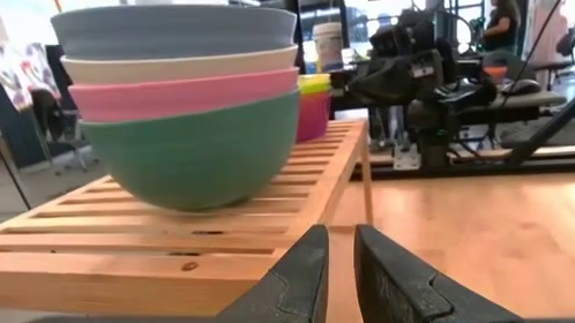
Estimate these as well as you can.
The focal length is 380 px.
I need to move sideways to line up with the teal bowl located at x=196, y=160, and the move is 7.2 cm left.
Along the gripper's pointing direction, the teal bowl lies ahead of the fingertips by 9.9 cm.
